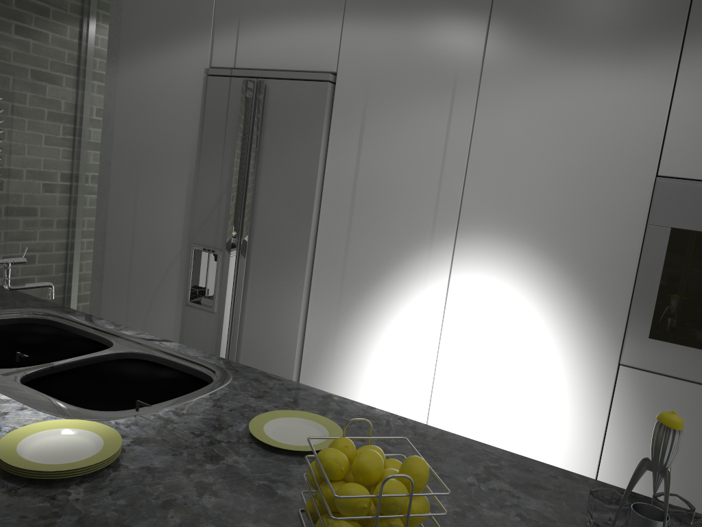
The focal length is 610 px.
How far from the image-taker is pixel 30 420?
1296mm

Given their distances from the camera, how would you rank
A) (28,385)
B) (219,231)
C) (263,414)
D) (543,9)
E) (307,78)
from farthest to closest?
(219,231)
(307,78)
(543,9)
(28,385)
(263,414)

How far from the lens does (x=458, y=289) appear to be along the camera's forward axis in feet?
8.33

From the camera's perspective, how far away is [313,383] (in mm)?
2917

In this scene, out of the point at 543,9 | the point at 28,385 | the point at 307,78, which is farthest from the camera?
the point at 307,78

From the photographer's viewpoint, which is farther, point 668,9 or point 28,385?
point 668,9

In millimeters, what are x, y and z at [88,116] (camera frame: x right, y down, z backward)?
(-1942, -1084, -4504)

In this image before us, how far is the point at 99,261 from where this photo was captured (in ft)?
11.8

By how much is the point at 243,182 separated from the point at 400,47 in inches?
38.8

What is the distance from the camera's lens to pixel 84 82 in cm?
450

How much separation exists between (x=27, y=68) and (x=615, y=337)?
161 inches

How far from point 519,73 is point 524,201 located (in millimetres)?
498

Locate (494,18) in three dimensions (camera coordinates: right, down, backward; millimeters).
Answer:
(567, -965, -2400)

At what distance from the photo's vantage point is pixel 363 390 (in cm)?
279

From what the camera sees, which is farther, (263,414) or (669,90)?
(669,90)

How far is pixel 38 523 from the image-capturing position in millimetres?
954

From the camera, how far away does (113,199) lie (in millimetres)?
3497

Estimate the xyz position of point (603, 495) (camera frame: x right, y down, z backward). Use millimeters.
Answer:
(490, 450, -1178)

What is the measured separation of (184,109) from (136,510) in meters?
2.55

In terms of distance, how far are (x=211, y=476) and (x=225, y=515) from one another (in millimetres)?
136

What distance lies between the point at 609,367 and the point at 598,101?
989 mm

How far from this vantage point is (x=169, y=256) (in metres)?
3.31
